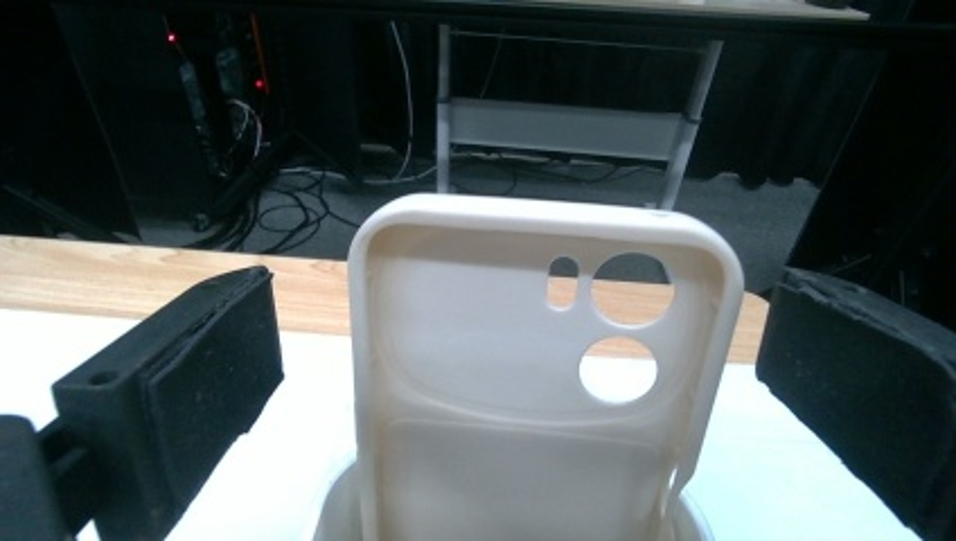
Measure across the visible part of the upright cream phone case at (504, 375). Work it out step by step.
True span: about 8.0 cm
Edge pixels: (355, 365), (715, 390)
Span in pixels = sqrt((715 - 355)^2 + (390 - 365)^2) = 361 px
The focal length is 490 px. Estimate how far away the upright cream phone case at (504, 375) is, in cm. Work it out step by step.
Distance = focal length * true span / span in pixels = 490 * 8.0 / 361 = 10.9 cm
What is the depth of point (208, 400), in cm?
7.0
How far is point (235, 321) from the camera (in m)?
0.077
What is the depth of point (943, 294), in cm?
99.7
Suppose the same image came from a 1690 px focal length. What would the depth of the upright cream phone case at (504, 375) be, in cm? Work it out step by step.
Distance = focal length * true span / span in pixels = 1690 * 8.0 / 361 = 37.5 cm
